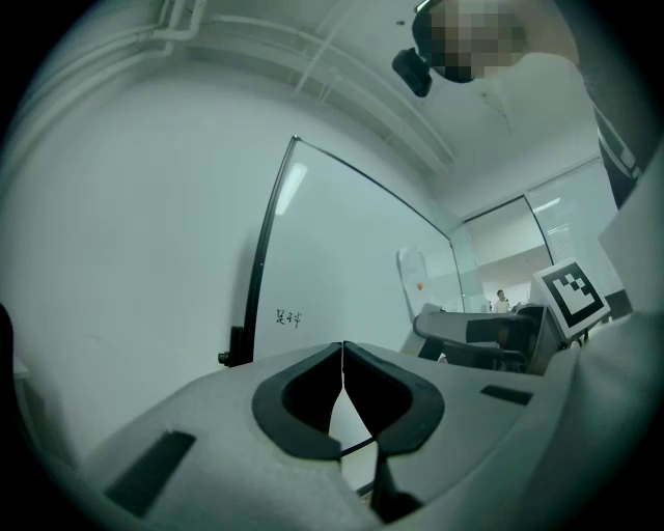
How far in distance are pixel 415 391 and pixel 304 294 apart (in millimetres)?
287

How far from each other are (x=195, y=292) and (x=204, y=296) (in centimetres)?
3.5

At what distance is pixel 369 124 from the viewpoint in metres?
1.707

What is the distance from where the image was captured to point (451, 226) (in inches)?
61.96

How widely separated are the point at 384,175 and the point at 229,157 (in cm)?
137.1

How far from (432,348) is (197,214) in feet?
2.553

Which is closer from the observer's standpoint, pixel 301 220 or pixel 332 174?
pixel 301 220

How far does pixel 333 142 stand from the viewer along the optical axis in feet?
3.748

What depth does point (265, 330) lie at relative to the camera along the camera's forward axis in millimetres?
253

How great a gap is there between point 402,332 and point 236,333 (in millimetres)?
448

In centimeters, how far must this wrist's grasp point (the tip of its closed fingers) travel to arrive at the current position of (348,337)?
25.9

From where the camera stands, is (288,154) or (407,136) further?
(407,136)

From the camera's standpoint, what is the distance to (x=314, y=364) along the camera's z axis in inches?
2.79

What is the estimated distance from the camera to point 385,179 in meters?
1.406

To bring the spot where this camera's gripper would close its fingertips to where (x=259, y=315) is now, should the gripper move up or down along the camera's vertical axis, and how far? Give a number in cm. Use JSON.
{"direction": "down", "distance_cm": 3.7}

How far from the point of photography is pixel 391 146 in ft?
6.412

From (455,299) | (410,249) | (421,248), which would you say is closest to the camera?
(410,249)

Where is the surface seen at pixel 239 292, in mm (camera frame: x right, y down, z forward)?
(-344, 100, 502)

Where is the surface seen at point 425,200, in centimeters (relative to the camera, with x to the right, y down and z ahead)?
(121.9, -87.1, 186.1)

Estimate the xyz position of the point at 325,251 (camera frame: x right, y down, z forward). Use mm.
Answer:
(-25, -32, 375)

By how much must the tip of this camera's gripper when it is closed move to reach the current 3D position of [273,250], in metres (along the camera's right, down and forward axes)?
(-0.134, -0.083, 0.193)

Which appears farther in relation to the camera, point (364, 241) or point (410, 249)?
point (410, 249)

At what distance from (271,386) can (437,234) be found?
3.617ft

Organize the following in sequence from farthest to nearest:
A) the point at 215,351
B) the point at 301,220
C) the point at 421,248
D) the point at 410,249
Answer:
the point at 421,248 > the point at 410,249 > the point at 215,351 > the point at 301,220

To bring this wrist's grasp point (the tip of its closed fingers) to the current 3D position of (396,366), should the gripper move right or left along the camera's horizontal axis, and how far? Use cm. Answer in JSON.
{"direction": "right", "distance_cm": 2.2}

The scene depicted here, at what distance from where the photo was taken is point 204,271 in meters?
0.455

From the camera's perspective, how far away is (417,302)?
525 millimetres
